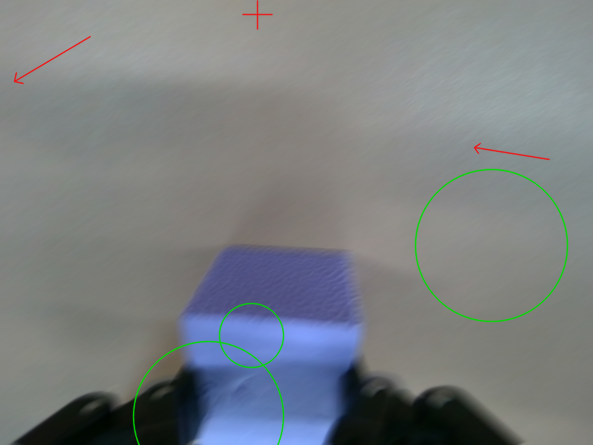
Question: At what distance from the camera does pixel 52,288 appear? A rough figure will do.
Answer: 19 centimetres, roughly.

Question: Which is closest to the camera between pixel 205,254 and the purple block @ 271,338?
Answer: The purple block @ 271,338 is in front.

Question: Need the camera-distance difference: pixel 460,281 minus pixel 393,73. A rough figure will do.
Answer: The gap is 3 centimetres.

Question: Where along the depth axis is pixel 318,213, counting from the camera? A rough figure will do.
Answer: That's 17 centimetres.

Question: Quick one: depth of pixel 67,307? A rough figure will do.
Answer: Approximately 19 centimetres.

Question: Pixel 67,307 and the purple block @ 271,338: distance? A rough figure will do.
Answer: Around 14 centimetres, point to point.

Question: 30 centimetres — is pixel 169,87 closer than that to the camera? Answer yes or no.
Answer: Yes.

